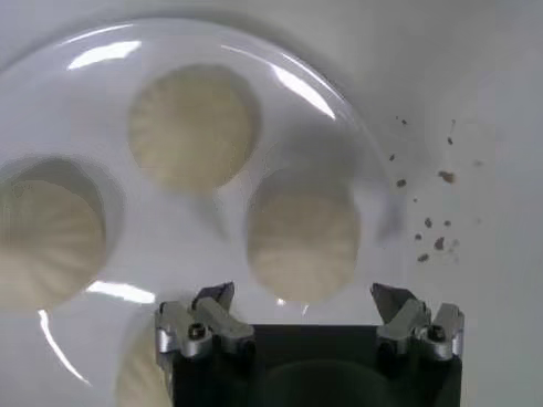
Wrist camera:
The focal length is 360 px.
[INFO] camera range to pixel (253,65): 25.0 cm
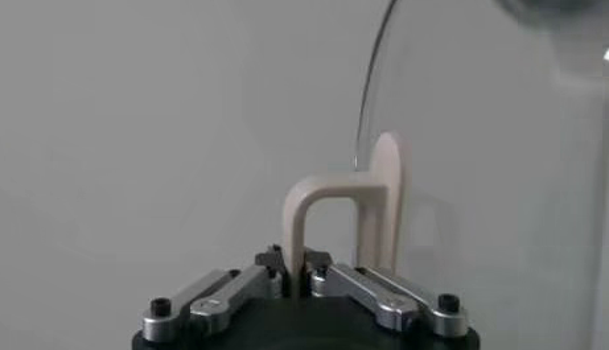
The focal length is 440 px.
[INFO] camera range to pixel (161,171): 56.5 cm
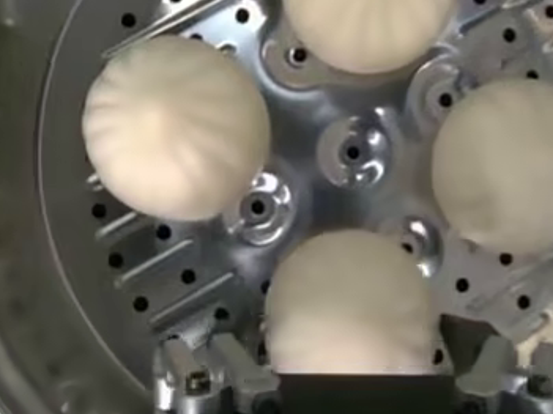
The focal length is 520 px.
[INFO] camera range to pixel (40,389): 18.0 cm
